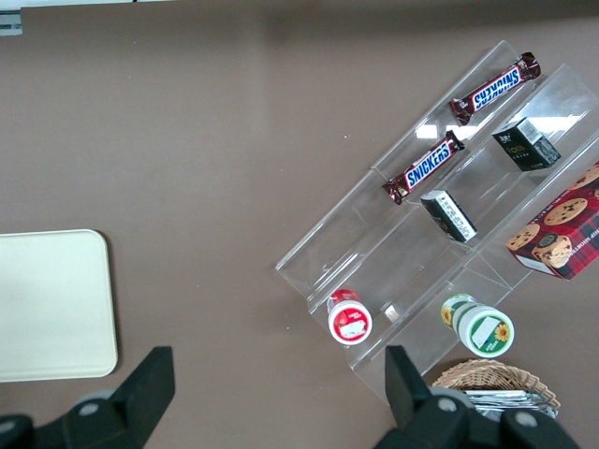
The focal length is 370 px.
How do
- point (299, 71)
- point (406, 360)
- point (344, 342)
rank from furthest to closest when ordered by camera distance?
point (299, 71)
point (344, 342)
point (406, 360)

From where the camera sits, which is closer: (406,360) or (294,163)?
(406,360)

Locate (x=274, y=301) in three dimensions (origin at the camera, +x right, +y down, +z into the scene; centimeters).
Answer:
(-5.2, 13.6, 63.1)

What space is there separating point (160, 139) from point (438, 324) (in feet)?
1.701

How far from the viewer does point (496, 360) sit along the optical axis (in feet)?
2.060

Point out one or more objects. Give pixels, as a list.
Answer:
- tray (51,303)

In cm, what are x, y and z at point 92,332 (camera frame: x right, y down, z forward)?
(-35.9, 18.7, 63.1)

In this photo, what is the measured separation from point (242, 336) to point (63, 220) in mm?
353

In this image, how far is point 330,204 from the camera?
62.3 centimetres

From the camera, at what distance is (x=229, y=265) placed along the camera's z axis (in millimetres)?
627

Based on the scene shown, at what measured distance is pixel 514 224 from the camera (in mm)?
475

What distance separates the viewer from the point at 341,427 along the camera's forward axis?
2.135 ft

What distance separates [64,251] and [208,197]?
252 mm

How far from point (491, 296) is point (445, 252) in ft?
0.416

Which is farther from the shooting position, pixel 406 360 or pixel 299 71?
pixel 299 71

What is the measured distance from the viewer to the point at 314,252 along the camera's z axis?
629mm

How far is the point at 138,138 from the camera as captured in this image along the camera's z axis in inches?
24.00

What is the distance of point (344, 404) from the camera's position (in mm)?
648
